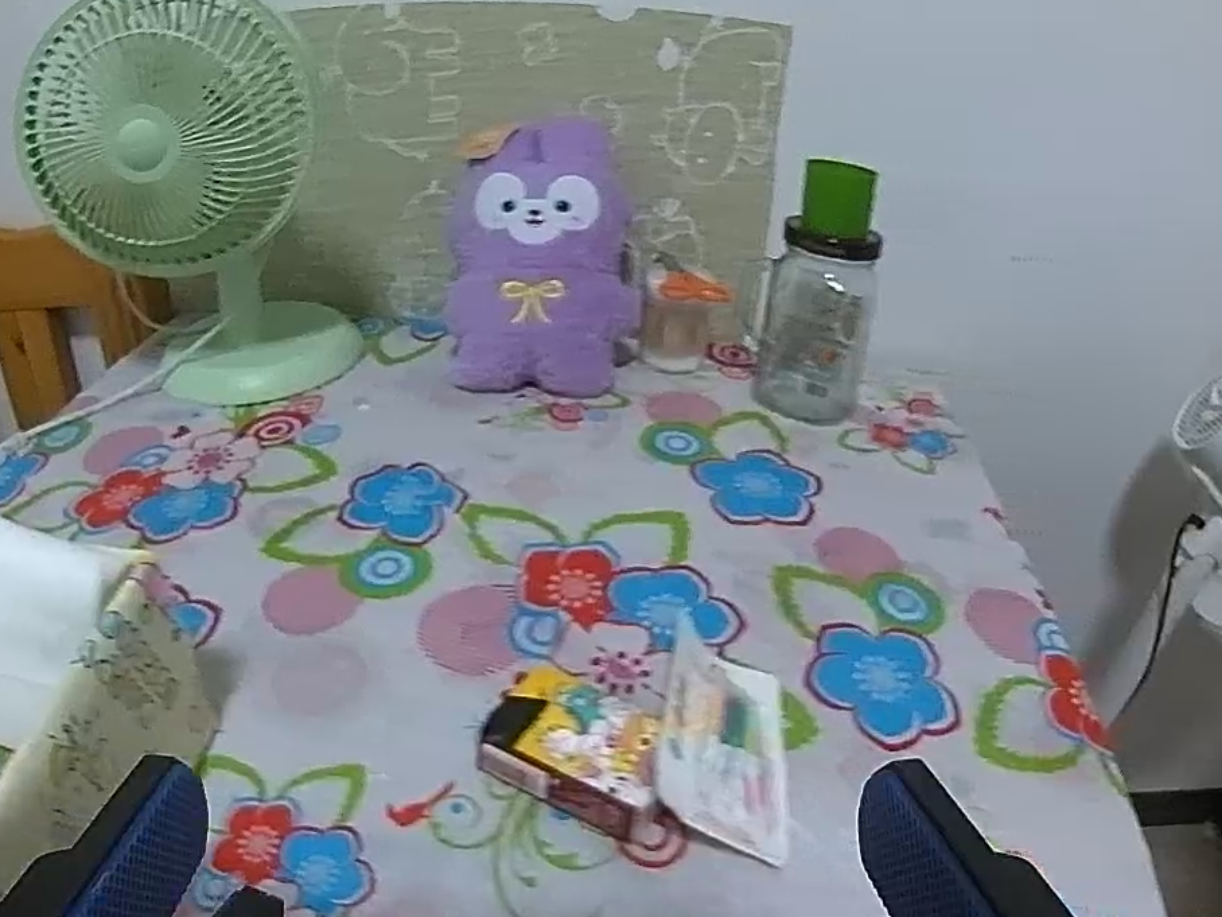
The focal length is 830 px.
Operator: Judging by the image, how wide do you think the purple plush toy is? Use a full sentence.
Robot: Side to side, the width of the purple plush toy is about 0.124 m.
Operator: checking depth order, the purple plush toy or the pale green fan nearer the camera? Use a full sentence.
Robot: From the camera's viewpoint, the closer of the purple plush toy and the pale green fan is the pale green fan.
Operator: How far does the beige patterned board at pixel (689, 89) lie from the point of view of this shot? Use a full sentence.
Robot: The z-distance from the camera to the beige patterned board at pixel (689, 89) is 0.586 m.
